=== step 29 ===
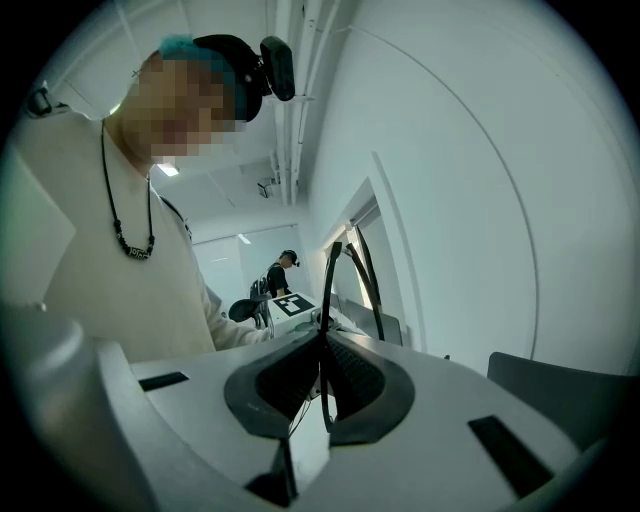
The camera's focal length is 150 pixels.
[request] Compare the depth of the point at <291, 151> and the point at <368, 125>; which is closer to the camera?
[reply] point at <368, 125>
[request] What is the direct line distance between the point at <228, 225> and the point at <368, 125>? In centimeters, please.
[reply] 303
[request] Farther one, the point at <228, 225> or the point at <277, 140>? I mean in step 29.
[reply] point at <228, 225>
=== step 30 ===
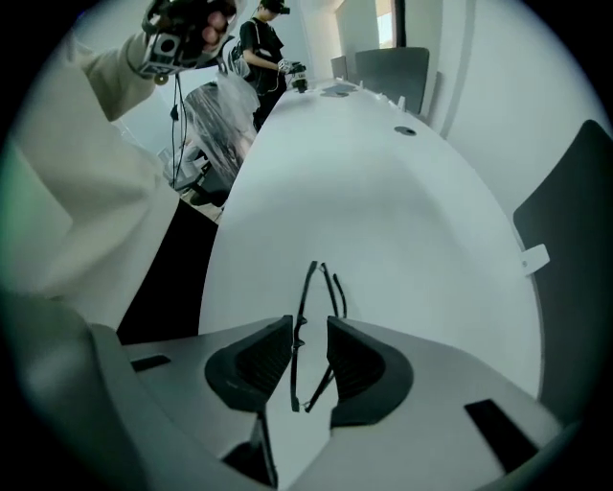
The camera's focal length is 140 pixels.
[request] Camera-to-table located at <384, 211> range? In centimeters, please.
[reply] 21
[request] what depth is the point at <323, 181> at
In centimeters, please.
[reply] 26
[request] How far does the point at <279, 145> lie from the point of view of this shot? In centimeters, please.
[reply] 37
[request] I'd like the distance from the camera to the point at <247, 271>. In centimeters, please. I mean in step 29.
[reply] 279
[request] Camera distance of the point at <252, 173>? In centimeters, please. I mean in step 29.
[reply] 284
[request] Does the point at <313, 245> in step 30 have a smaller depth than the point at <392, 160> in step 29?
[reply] yes
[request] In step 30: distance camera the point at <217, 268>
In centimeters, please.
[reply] 22
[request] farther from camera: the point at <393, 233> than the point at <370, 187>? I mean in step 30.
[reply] no
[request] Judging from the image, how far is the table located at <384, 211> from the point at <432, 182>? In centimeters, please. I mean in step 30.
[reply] 14
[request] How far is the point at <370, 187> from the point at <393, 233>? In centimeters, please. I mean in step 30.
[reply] 10
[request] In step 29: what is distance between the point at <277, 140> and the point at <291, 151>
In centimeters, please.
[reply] 28
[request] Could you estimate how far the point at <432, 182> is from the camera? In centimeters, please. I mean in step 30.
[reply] 22
